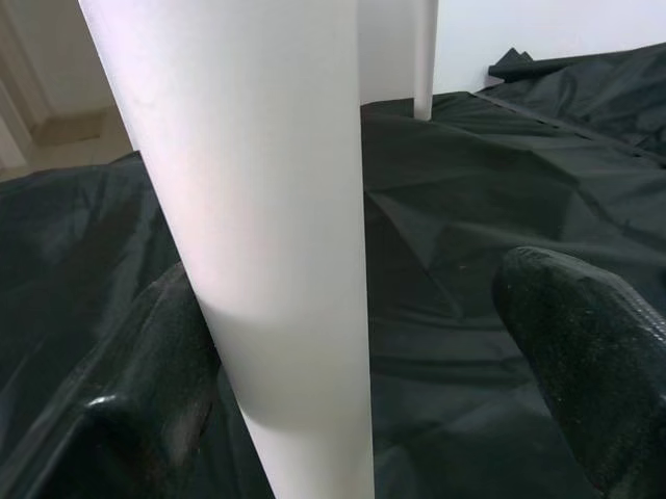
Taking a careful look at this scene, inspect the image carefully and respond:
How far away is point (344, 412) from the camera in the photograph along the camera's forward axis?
3.43 inches

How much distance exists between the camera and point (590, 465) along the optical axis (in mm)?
67

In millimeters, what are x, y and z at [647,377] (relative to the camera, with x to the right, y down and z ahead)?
(42, 17, 57)

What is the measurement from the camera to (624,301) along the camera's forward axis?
0.07 meters

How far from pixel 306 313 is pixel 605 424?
4.8cm

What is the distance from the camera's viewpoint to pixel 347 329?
0.08 metres

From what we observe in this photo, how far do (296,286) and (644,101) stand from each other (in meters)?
0.63

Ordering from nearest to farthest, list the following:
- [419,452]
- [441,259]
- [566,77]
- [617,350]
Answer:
[617,350] → [419,452] → [441,259] → [566,77]

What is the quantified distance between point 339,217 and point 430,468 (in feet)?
0.62

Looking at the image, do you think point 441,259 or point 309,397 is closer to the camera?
point 309,397

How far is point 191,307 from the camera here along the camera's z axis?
72 millimetres

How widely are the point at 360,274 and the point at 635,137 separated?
0.58 m

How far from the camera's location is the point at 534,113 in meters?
0.63

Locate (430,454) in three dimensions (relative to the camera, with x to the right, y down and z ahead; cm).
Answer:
(4.7, 10.6, 21.6)

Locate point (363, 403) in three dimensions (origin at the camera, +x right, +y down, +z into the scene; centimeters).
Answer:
(0.6, 3.4, 9.3)

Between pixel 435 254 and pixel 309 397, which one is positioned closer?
pixel 309 397

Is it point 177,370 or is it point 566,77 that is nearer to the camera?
point 177,370

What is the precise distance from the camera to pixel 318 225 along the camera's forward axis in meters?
0.07

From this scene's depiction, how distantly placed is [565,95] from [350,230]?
66.3 cm

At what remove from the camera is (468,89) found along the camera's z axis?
0.80m

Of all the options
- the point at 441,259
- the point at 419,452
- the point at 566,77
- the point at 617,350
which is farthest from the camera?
the point at 566,77

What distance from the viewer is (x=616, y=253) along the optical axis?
0.35m

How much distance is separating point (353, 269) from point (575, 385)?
0.135ft
